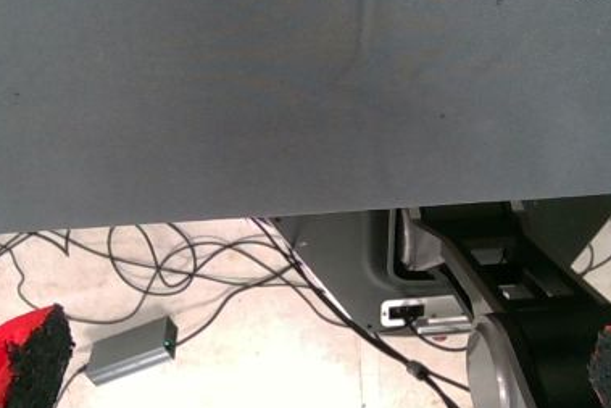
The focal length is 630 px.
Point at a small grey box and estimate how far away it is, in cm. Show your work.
Position in the image: (144, 345)
Edge pixels: (85, 367), (177, 335)
Apparent size = sqrt((177 - 85)**2 + (367 - 335)**2) = 97 px
Physical size ~ 22.4 cm
Depth = focal length * physical size / apparent size = 630 * 22.4 / 97 = 145.5 cm
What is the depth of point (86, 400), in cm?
158.2
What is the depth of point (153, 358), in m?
1.398
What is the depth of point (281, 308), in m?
1.434
